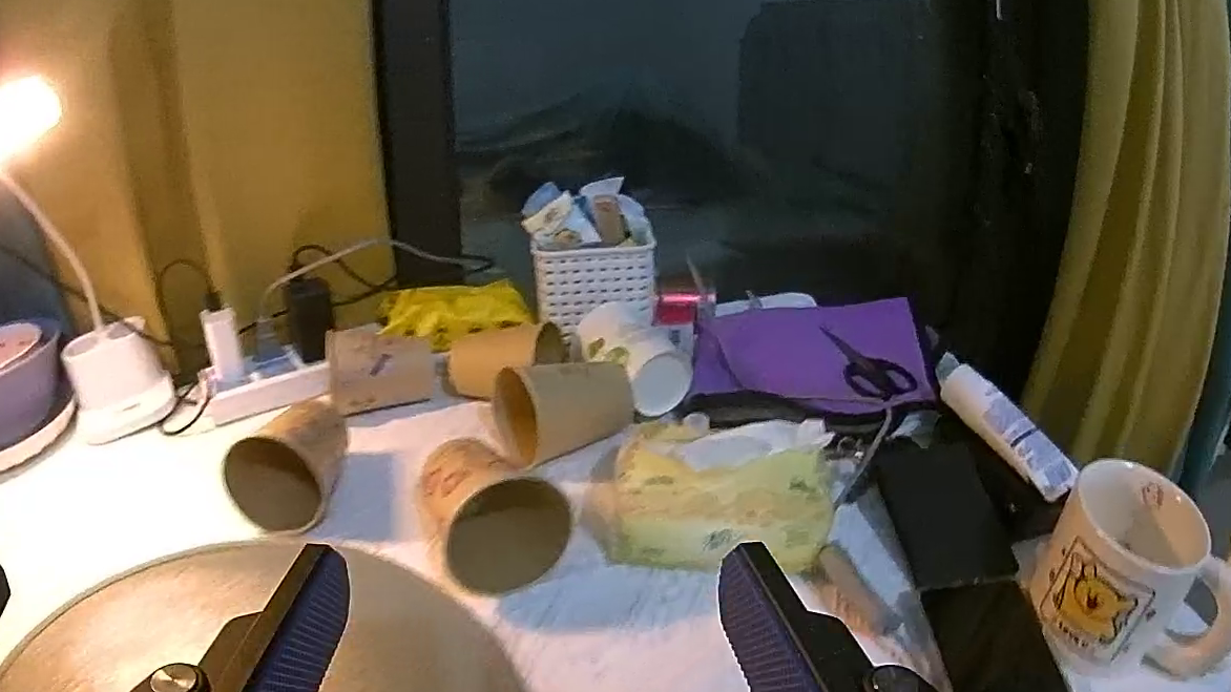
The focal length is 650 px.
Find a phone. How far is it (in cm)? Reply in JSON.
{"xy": [941, 512], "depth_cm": 33.1}
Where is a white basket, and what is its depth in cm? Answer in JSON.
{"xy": [596, 281], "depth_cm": 52.7}
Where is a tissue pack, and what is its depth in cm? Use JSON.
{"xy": [722, 497], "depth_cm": 33.1}
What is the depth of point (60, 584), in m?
0.333
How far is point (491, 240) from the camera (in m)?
0.678
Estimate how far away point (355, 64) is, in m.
0.485
